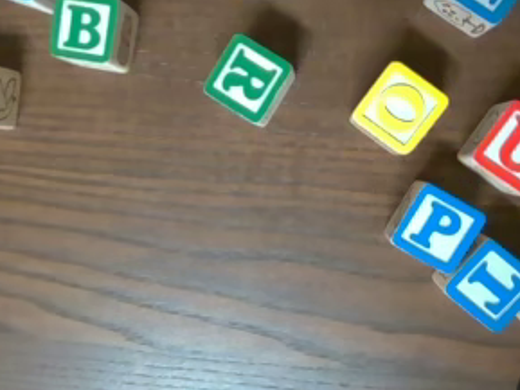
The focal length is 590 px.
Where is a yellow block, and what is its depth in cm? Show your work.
Location: (402, 106)
Endpoints: (376, 141), (422, 79)
Size in the image = √((422 - 376)² + (141 - 79)²) = 77 px
Actual size ≈ 3.1 cm
Depth = focal length · actual size / size in the image = 590 · 3.1 / 77 = 23.8 cm
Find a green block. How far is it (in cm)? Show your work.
Location: (251, 79)
Endpoints: (220, 61), (281, 99)
Size in the image = √((281 - 220)² + (99 - 61)²) = 72 px
Actual size ≈ 3.2 cm
Depth = focal length · actual size / size in the image = 590 · 3.2 / 72 = 26.2 cm
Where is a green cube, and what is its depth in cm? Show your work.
Location: (94, 18)
Endpoints: (52, 24), (135, 37)
Size in the image = √((135 - 52)² + (37 - 24)²) = 84 px
Actual size ≈ 3.9 cm
Depth = focal length · actual size / size in the image = 590 · 3.9 / 84 = 27.4 cm
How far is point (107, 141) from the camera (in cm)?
30.0
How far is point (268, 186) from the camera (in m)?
0.289
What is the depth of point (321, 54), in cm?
27.7
